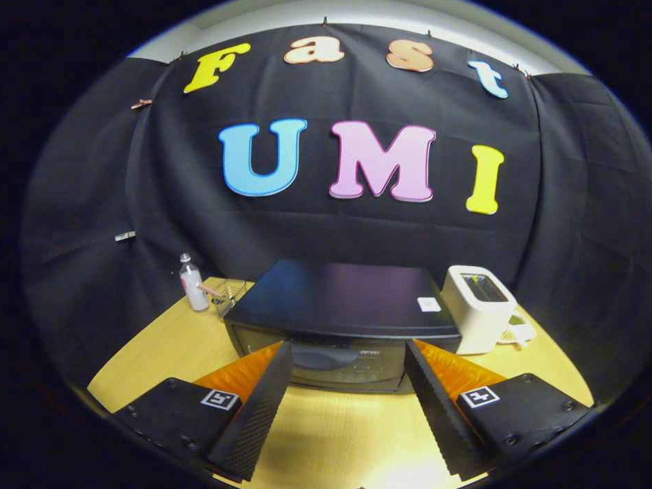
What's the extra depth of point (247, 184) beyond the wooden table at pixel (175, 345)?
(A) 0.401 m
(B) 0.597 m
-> (A)
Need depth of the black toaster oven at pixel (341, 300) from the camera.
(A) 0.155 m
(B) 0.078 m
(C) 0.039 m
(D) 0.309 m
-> (D)
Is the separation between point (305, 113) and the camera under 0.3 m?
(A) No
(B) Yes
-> (A)
